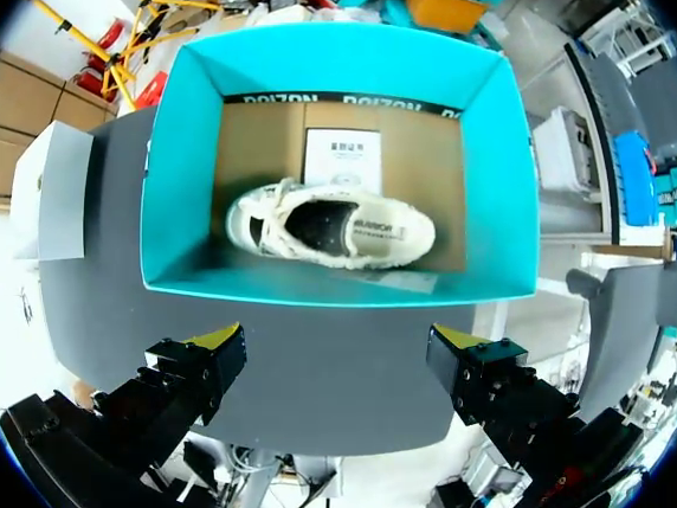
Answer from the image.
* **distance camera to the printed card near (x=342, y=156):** 340 mm.
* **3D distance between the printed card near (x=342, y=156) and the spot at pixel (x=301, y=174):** 65 mm.
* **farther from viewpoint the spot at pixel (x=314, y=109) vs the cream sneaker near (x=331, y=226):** The spot at pixel (x=314, y=109).
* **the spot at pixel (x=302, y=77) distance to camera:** 273 mm.
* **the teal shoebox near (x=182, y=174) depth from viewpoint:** 251 mm.
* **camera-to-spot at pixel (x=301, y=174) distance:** 341 mm.
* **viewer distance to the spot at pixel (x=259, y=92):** 302 mm.
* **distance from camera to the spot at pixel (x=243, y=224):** 284 mm.
